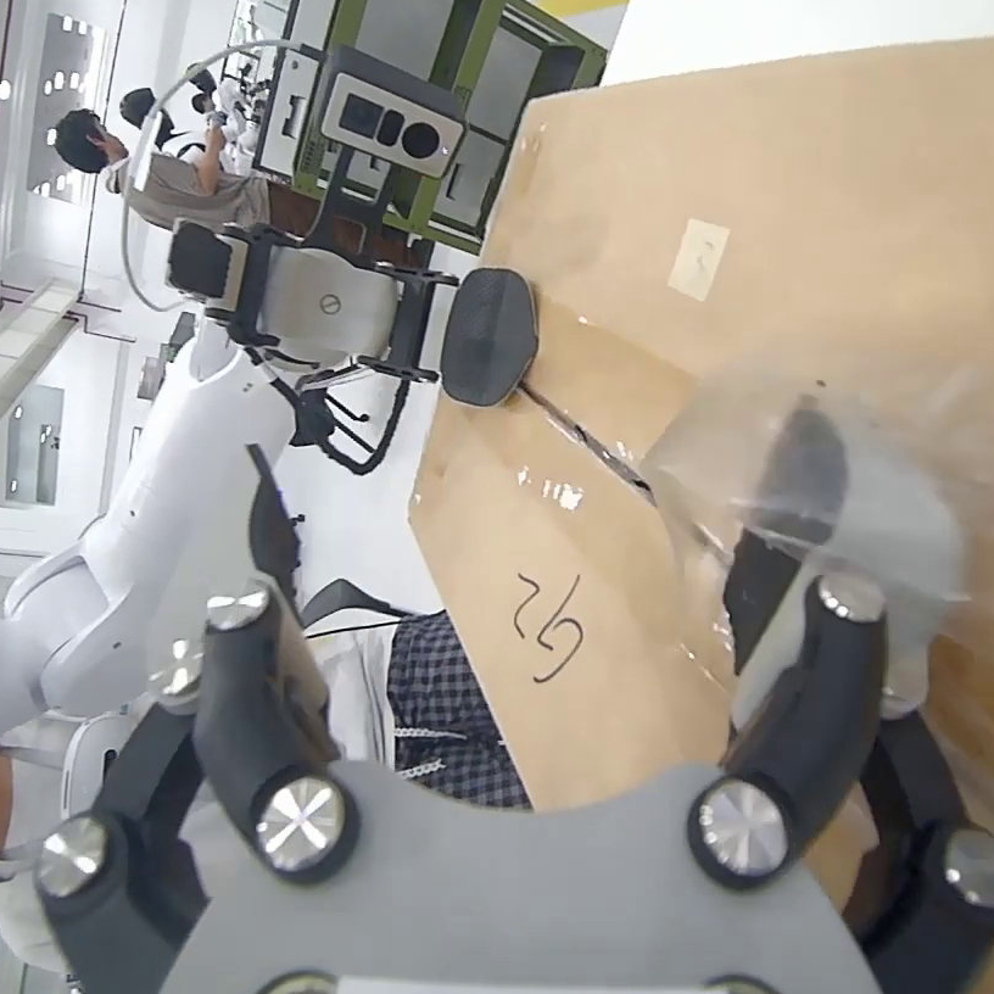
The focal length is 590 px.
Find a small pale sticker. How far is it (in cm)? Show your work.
Location: (705, 240)
Edge pixels: (686, 294), (710, 222)
Apparent size = √((710 - 686)² + (294 - 222)²) = 76 px
Physical size ≈ 2.1 cm
Depth = focal length · physical size / apparent size = 590 · 2.1 / 76 = 16.3 cm
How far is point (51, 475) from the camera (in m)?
5.330
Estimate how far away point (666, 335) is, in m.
0.173
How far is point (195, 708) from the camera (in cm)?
7.3
